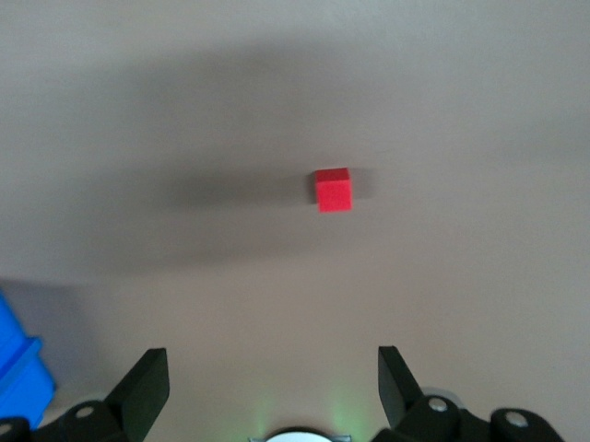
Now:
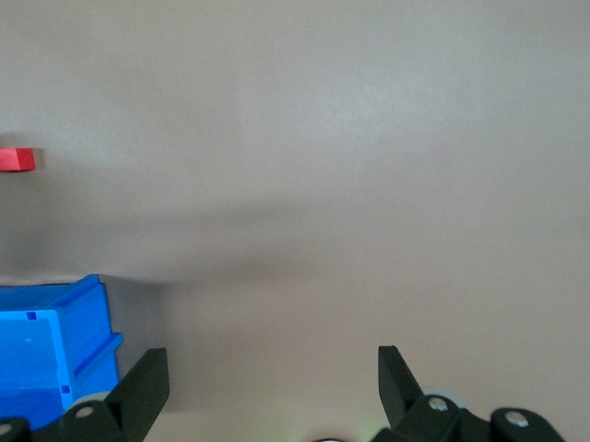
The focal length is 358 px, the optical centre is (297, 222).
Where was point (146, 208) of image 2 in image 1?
[17, 196]
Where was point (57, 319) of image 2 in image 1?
out of view
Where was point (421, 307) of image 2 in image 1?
[408, 305]
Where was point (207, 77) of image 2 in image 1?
out of view
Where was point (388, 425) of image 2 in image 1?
on the gripper
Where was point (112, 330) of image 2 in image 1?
[26, 335]
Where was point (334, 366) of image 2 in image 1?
[300, 365]
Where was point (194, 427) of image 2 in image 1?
hidden
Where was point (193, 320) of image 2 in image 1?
[122, 323]
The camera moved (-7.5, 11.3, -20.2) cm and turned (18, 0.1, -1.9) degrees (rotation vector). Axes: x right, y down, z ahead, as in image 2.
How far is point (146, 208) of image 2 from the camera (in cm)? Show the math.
Same point in image 1: (17, 196)
Lens distortion: small
With the camera's turn undone = (17, 196) rotated by (-18, -0.1, 1.9) degrees = (9, 301)
Shift in x = 9 - 146 = -137 px
Pixels from centre = 9 - 297 = -288 px
Depth = (focal length * move right - pixels from centre * move ahead) / shift = (358 * (-7.5) - (-288) * (-20.2)) / (-137) = (-2685 - 5817.6) / (-137) = -8502.6 / (-137) = 62.1 cm
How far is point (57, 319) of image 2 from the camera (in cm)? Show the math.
Same point in image 1: out of view, so can't triangulate
Estimated depth ≈ 49.9 cm
